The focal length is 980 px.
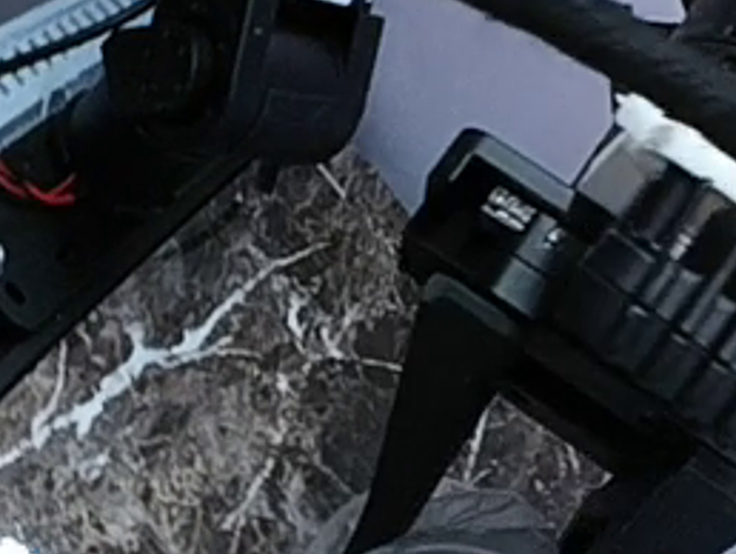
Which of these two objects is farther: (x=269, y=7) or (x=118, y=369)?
(x=118, y=369)

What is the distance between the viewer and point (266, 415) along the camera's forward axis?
46.3cm

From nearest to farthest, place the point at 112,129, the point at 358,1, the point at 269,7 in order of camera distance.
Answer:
1. the point at 269,7
2. the point at 358,1
3. the point at 112,129

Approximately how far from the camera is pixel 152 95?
355 mm

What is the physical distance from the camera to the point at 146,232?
17.83 inches

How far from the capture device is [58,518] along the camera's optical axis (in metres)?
0.369

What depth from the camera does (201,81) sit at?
1.121 ft

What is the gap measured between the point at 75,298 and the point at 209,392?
0.254 feet

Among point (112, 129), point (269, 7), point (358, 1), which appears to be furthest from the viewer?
point (112, 129)

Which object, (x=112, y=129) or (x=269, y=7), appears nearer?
(x=269, y=7)

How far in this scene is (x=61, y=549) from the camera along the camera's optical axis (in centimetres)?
36.4

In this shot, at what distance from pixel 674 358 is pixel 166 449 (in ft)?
0.977

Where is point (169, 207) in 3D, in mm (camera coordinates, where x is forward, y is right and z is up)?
(467, -96, 35)

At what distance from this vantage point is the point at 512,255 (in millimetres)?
175

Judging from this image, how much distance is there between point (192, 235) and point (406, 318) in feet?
0.474

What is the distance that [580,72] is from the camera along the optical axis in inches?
22.11

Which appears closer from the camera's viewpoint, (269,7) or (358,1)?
(269,7)

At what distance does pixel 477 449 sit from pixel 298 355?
0.132m

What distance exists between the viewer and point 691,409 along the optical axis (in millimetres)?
165

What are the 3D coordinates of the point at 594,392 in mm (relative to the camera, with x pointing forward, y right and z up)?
(180, 43, -21)

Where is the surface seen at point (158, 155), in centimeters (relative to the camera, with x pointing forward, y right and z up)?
(40.0, -8.7, 5.1)

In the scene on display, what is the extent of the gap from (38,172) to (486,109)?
0.292 m

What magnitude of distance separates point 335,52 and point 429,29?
0.240 m
